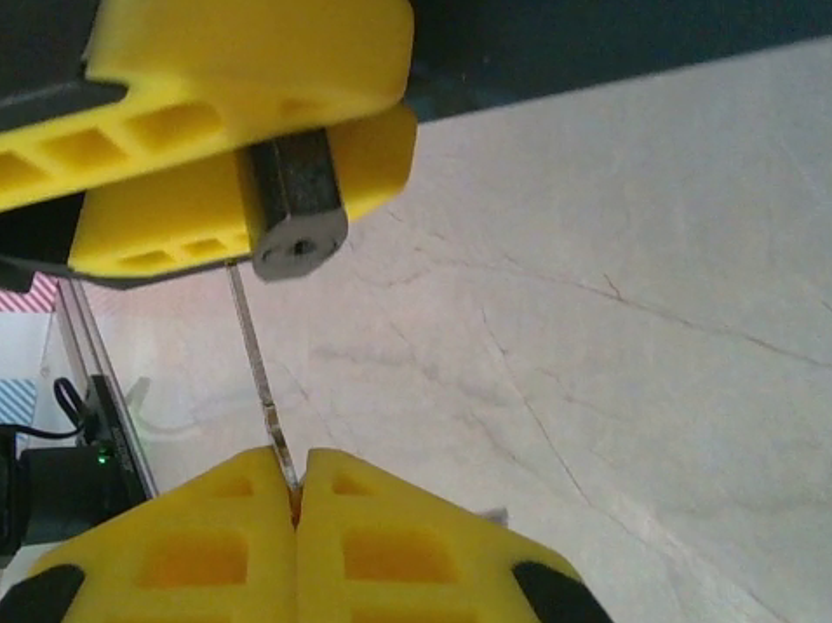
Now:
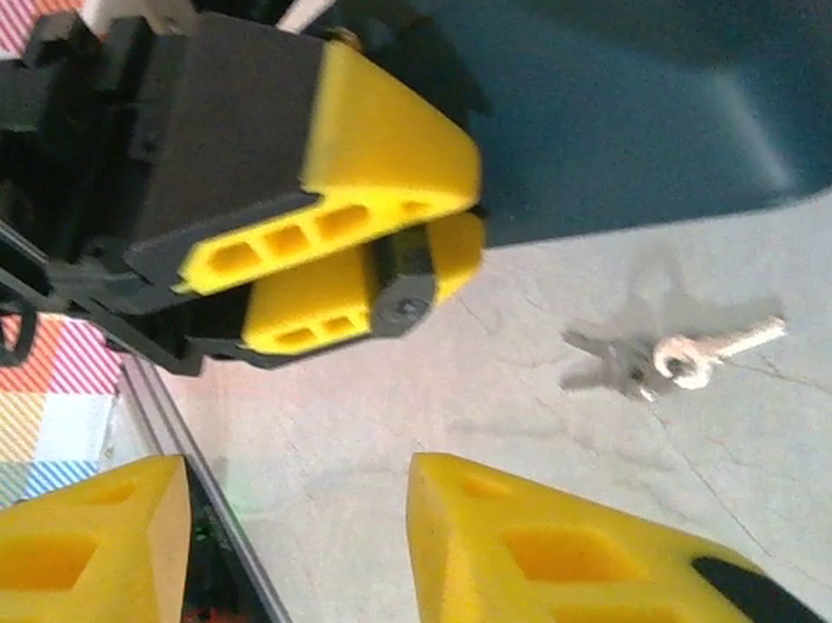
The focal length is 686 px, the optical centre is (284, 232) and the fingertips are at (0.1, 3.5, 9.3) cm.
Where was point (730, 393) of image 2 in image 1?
[570, 319]
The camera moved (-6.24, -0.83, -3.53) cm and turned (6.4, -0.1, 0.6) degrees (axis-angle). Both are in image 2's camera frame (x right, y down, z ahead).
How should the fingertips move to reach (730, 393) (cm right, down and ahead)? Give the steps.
Match in image 1: (570, 319)
Lens distortion: small
With the camera's turn undone = (570, 319) rotated by (-6.4, 0.1, -0.6) degrees = (579, 395)
Disparity in x = 579 - 730 = -151 px
Pixels from centre = 579 - 284 = 295 px
Depth = (focal length * move right - pixels from centre * move ahead) / disparity = (686 * (-6.24) - 295 * (-3.53)) / (-151) = (-4280.64 - (-1041.35)) / (-151) = -3239.29 / (-151) = 21.5 cm
Right of the camera ~ 14.2 cm
Down from the camera ~ 5.1 cm
Offset = (right, down, depth) - fingertips = (14.2, 5.1, 21.5) - (0.1, 3.5, 9.3) = (14.1, 1.6, 12.2) cm
Between the fingers? no
